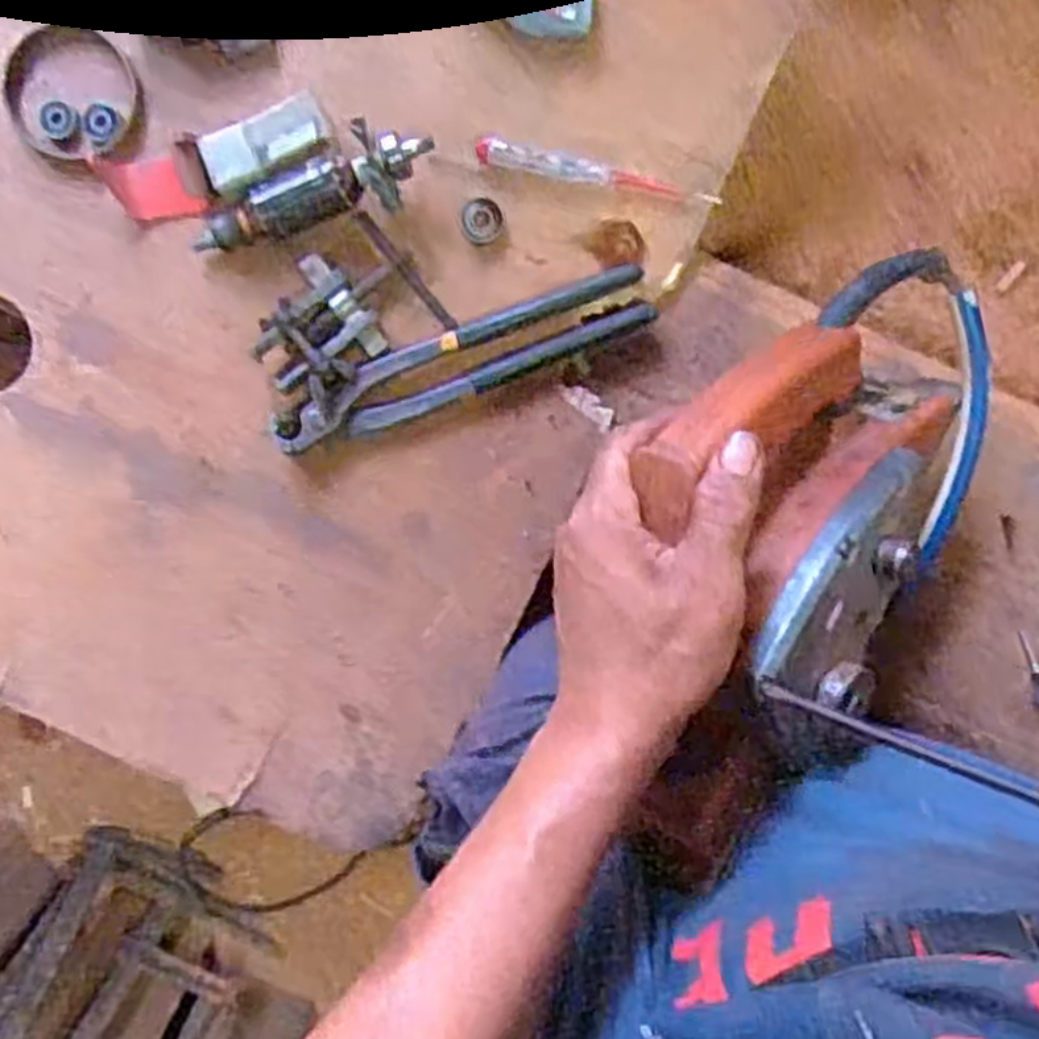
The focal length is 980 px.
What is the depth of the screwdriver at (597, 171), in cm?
54.6
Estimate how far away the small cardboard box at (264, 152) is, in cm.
53.7
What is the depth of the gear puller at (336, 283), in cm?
53.8
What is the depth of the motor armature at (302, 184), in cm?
53.4
